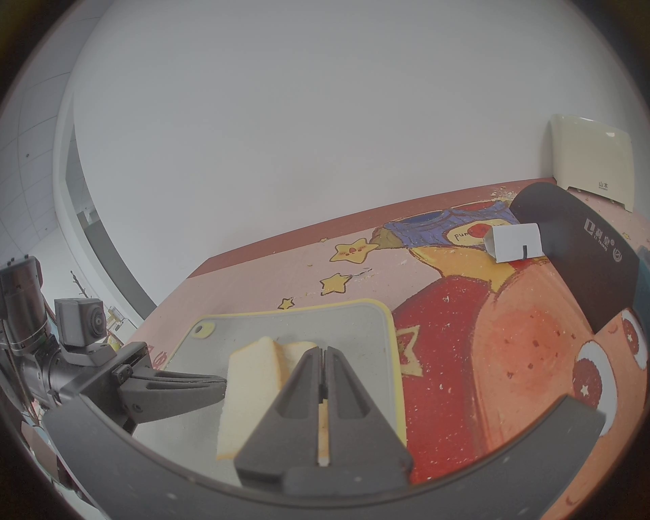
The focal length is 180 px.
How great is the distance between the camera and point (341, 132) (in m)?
0.278

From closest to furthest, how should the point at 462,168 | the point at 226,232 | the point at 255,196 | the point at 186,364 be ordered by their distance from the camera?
the point at 186,364 → the point at 462,168 → the point at 255,196 → the point at 226,232

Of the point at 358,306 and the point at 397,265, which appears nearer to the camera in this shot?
the point at 358,306

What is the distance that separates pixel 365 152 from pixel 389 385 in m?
0.346

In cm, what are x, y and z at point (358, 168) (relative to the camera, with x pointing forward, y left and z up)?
(31.0, -6.6, 17.7)

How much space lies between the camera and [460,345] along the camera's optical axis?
0.086m

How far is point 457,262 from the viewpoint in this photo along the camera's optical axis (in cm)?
14.5

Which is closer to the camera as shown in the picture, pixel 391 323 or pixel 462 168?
pixel 391 323

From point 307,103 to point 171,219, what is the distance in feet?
1.780

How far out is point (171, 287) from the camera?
2.255ft

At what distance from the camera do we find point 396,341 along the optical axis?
0.106 m

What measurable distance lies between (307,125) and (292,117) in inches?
1.34

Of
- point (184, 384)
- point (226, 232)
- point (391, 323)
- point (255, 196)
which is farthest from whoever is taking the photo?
point (226, 232)

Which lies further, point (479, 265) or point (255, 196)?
point (255, 196)

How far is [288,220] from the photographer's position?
39.8 cm

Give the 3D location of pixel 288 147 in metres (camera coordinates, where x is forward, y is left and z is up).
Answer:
(0.307, 0.071, 0.226)

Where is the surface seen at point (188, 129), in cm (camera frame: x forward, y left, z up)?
(29.9, 33.7, 32.6)

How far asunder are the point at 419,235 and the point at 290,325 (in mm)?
187

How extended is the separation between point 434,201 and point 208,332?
40.8 cm

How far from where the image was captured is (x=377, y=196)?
0.333 metres

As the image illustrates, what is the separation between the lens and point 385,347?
4.13 inches

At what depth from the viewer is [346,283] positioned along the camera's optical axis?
0.182 m

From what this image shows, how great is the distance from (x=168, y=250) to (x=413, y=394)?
2.667ft
